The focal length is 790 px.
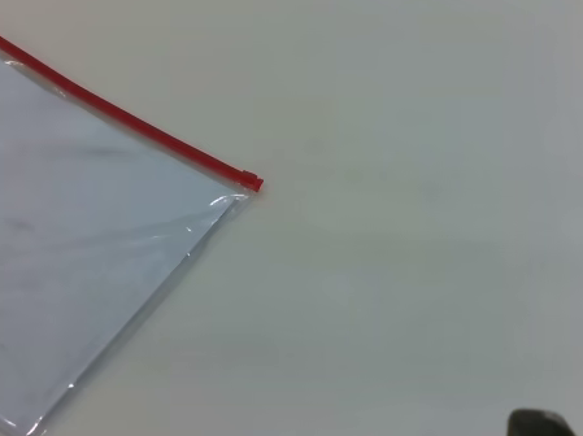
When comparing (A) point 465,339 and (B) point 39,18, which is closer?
(A) point 465,339

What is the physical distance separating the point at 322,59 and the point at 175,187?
16.6 cm

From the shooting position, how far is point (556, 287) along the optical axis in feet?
1.709

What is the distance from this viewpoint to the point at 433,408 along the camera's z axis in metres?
0.478

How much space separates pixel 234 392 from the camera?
48.8cm

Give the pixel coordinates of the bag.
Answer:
[51,256]

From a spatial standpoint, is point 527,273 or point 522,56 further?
point 522,56

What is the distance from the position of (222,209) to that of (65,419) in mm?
175

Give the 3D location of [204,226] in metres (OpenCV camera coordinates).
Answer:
(-0.061, 0.006, 0.556)

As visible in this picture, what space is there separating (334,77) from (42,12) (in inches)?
9.94

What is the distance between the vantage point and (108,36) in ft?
2.174

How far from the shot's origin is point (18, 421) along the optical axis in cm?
48.4

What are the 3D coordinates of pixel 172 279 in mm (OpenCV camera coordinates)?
(-80, 42, 534)

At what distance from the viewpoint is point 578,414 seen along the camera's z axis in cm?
47.2

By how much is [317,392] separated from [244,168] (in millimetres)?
183

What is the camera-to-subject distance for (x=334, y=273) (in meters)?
0.533

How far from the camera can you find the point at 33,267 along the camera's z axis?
0.542 meters

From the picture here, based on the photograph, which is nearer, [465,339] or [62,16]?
[465,339]
